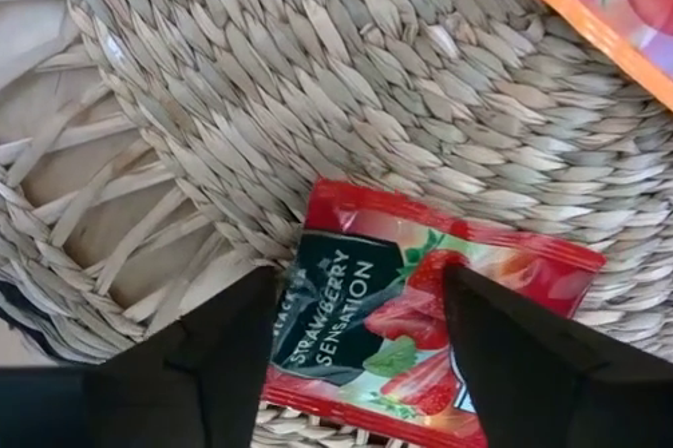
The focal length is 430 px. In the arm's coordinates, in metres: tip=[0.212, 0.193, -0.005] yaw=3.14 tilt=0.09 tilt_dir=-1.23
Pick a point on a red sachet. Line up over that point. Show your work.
Red sachet: at (359, 300)
Spot straight below the gripper: (362, 286)
Error right in the picture ≈ -0.001 m
Error up in the picture ≈ 0.003 m
Picture right, in the arm's axes = (cos(yaw), sin(yaw)) = (cos(3.14), sin(3.14)) = (-1.000, 0.002)
Picture up, in the arm's axes = (-sin(yaw), cos(yaw)) = (-0.002, -1.000)
Move = error right × picture right + error up × picture up = -0.001 × (-1.000, 0.002) + 0.003 × (-0.002, -1.000) = (0.001, -0.003) m
Goal = tip + move = (0.212, 0.193) + (0.001, -0.003) = (0.213, 0.190) m
Distance to move = √(0.001² + (-0.003)²) = 0.003 m
Lined up before moving (within 0.02 m)? 0.003 < 0.02, so yes
